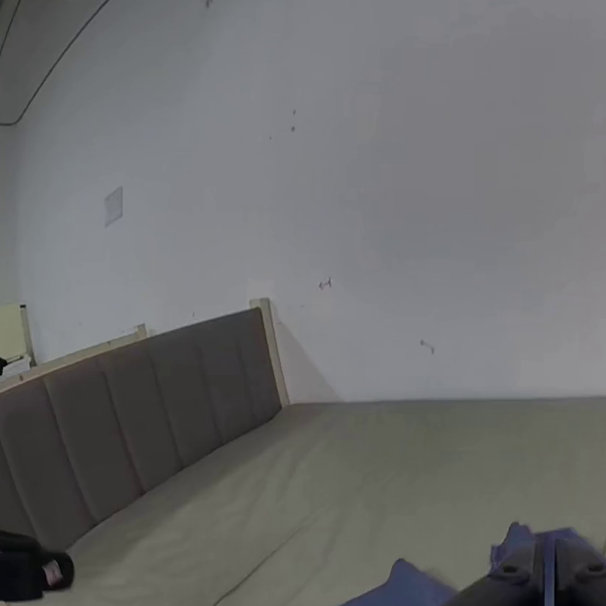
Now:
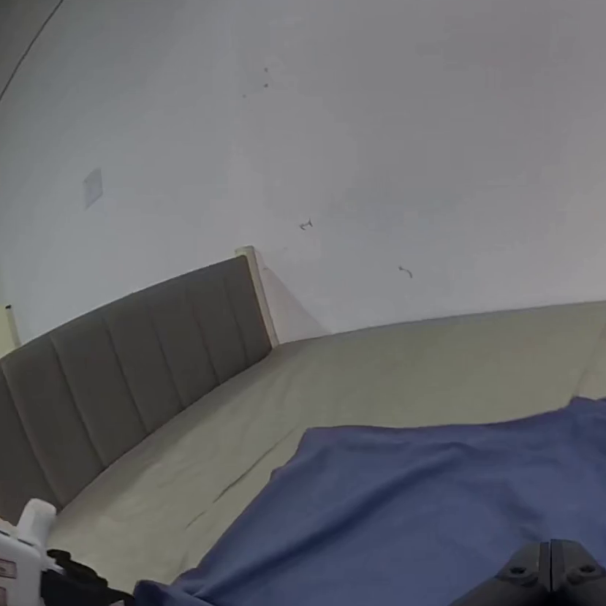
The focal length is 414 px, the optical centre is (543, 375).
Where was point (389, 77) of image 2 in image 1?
[424, 134]
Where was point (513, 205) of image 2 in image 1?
[548, 286]
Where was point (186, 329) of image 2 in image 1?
[190, 384]
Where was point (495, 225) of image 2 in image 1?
[527, 307]
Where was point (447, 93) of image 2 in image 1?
[484, 158]
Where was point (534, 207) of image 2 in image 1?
[570, 291]
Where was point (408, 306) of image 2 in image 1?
[428, 383]
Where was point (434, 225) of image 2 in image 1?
[462, 300]
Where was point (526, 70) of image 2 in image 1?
[571, 140]
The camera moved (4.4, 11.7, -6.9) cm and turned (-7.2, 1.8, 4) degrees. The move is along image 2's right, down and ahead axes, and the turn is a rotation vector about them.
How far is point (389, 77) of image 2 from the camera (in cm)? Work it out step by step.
Match in image 1: (424, 134)
Lens distortion: too large to triangulate
Depth ≈ 97.9 cm
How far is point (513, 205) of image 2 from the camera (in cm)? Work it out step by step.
Match in image 1: (548, 286)
Lens distortion: too large to triangulate
Depth ≈ 113.4 cm
